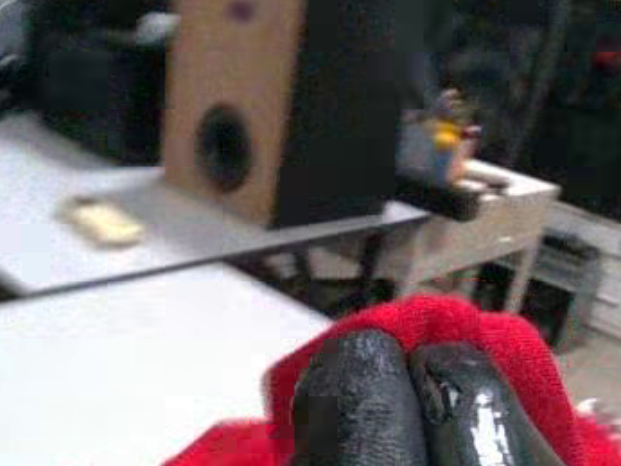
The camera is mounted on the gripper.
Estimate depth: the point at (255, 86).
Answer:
95.7cm
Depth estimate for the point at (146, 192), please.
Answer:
103.1cm
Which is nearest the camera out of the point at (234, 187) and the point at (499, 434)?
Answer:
The point at (499, 434)
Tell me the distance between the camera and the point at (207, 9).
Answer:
99.9cm
